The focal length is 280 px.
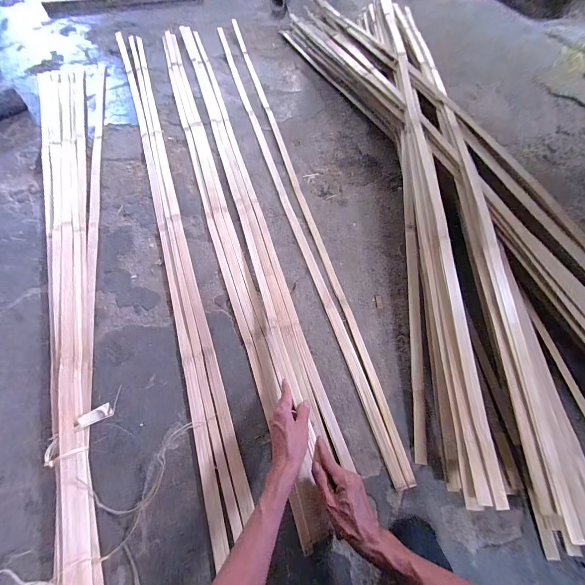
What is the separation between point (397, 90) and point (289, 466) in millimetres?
1082

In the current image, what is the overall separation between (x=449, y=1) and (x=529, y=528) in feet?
8.298

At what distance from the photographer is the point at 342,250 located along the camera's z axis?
0.761 meters

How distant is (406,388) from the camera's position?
58.9 cm

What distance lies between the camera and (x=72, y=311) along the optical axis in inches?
25.47

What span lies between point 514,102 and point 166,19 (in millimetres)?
1662

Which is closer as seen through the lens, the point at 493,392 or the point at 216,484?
the point at 216,484

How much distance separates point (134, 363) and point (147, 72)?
1226 millimetres

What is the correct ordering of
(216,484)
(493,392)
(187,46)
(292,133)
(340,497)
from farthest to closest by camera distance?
(187,46), (292,133), (493,392), (216,484), (340,497)

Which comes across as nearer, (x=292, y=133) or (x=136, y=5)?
(x=292, y=133)

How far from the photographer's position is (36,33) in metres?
1.353

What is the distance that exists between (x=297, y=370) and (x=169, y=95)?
116.5 cm

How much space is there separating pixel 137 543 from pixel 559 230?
1060mm

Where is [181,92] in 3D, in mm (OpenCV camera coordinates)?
(-435, -785, 1103)

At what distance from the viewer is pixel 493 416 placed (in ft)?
1.830

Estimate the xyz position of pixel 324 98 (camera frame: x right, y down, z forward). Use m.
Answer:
(0.124, -0.753, 1.089)

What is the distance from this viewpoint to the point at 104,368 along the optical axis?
0.605 m

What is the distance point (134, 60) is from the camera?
1.204 metres

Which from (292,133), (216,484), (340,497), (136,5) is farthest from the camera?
(136,5)

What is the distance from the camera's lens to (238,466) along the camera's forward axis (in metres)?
0.518

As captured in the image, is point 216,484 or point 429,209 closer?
point 216,484

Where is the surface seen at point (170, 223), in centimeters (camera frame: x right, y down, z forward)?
(-34.1, -19.3, 78.5)

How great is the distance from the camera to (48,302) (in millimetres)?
654
